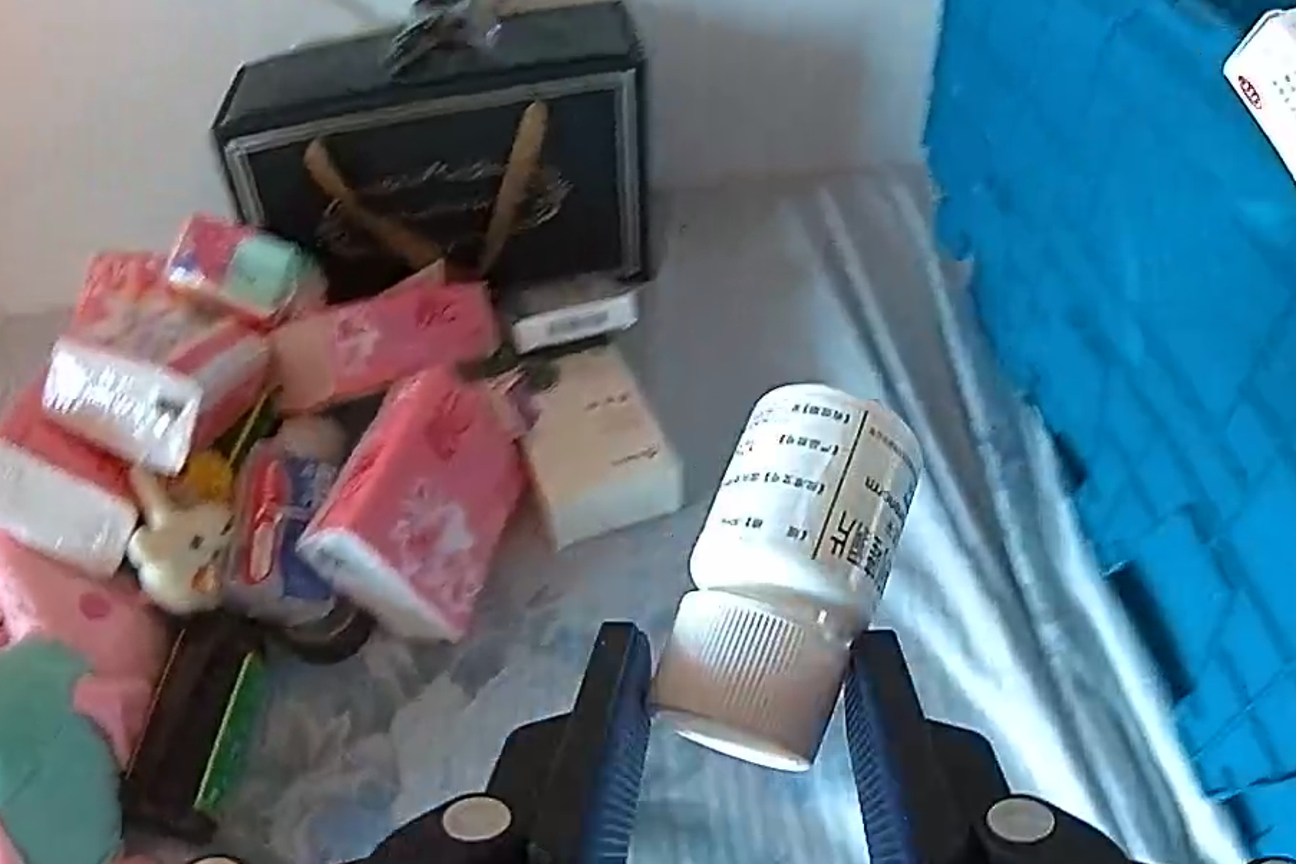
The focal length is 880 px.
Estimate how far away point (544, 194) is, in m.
0.55
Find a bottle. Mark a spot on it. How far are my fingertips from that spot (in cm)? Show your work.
Where the fingertips would meet: pixel (737, 658), depth ≈ 13.1 cm
Bottle: pixel (794, 556), depth ≈ 11.2 cm
Forward = object depth − fingertip depth = 11.2 − 13.1 = -1.9 cm
Right of the fingertips ≈ 0.7 cm
Down from the fingertips ≈ -1.8 cm
Total distance = √(forward² + right² + down²) = √((-1.9)² + 0.7² + (-1.8)²) = 2.7 cm
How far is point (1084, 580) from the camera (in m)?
0.43
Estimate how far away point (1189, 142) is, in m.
0.29
